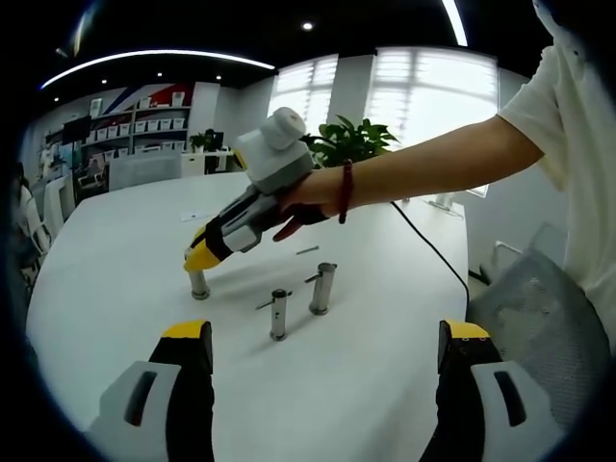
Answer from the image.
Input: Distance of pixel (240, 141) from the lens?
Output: 17.6 cm
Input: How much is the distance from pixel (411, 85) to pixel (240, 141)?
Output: 273.3 cm
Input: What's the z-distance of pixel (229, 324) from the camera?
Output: 19.6 cm
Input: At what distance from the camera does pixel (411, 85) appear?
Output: 186.0 cm
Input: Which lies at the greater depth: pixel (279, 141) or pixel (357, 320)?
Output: pixel (357, 320)
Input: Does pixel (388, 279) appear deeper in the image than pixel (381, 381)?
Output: yes
